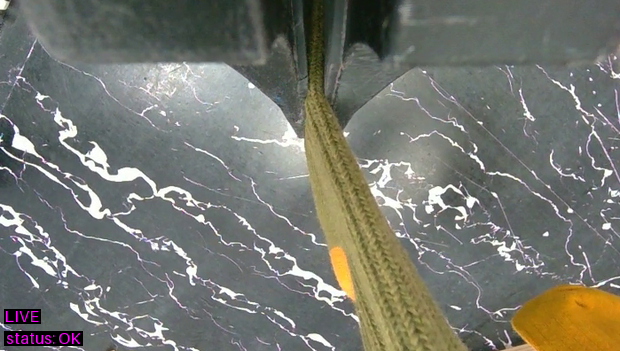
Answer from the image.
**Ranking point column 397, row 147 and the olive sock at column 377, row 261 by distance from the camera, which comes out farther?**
point column 397, row 147

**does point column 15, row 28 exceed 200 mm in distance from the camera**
yep

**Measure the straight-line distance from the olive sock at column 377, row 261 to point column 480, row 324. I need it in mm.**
347 mm

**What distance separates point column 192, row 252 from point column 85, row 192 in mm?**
104 mm

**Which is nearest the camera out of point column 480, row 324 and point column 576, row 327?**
point column 576, row 327

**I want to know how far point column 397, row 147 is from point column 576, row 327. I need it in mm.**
164 mm

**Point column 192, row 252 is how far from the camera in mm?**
343 mm

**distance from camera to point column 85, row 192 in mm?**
325 mm

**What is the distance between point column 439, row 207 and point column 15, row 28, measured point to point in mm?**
354 mm

